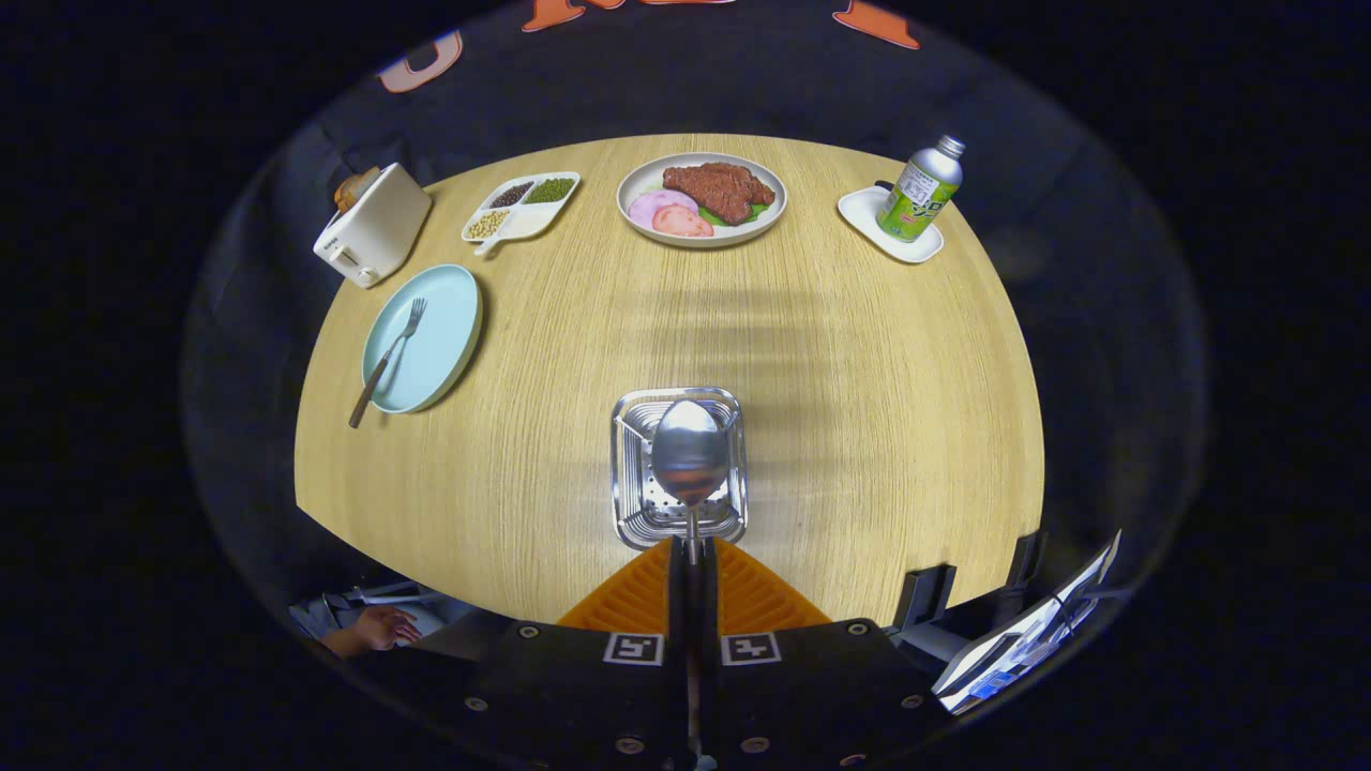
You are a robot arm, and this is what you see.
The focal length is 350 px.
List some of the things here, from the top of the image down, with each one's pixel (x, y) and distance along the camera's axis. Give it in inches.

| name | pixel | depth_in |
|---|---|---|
| white divided dish | [647, 177] | 14.6 |
| green bottle | [931, 178] | 9.0 |
| round plate with meat | [696, 199] | 13.7 |
| white divided dish | [860, 208] | 14.1 |
| white divided dish | [522, 221] | 14.3 |
| light blue plate | [422, 367] | 12.5 |

